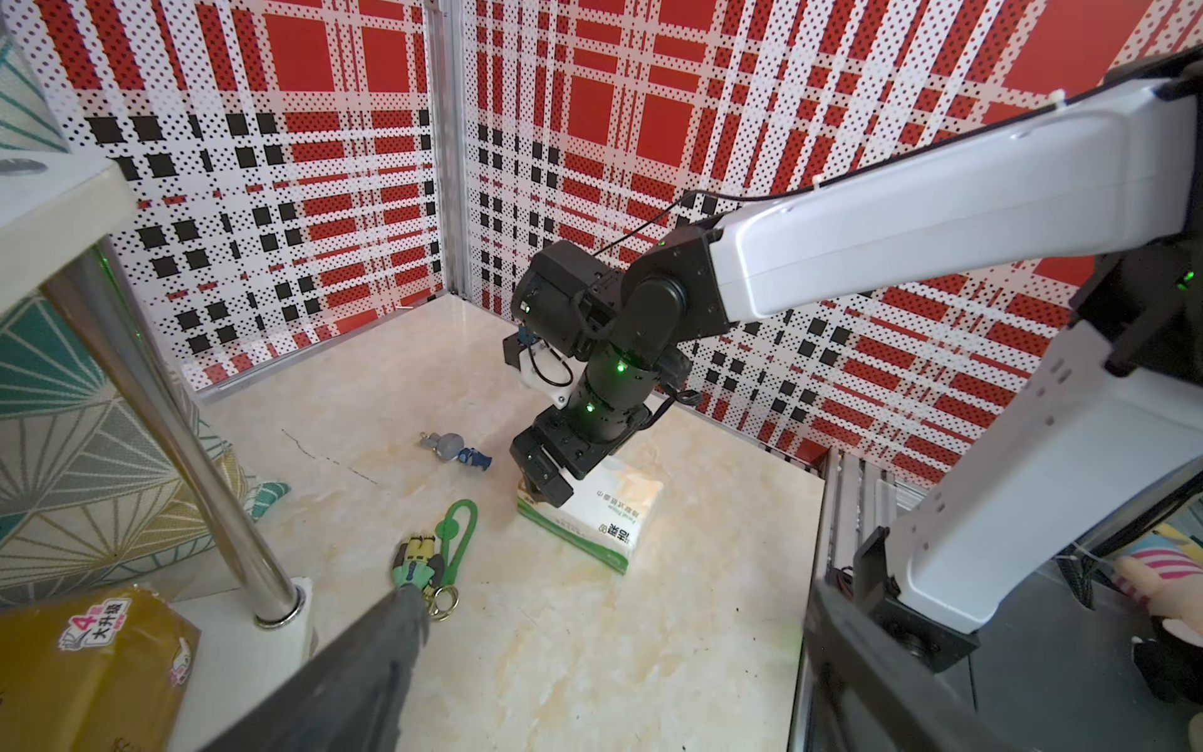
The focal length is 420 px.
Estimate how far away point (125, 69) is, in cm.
39.6
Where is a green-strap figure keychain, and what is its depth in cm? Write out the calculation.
Pixel: (428, 570)
Edge pixels: (400, 548), (460, 562)
Span in pixels = sqrt((460 - 400)^2 + (562 - 548)^2) = 62 px
Actual span: about 5.7 cm
Depth = focal length * actual span / span in pixels = 420 * 5.7 / 62 = 38.6 cm
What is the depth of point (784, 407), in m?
0.647
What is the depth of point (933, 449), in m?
0.572
